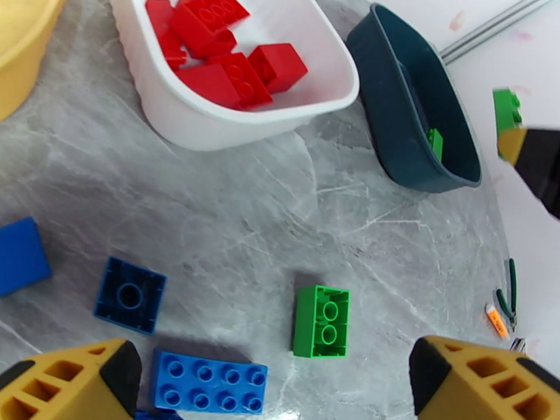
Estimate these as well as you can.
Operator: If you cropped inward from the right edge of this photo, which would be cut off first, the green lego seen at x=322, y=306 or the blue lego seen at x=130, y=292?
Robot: The green lego
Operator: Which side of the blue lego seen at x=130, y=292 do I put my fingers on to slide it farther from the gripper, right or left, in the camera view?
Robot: Right
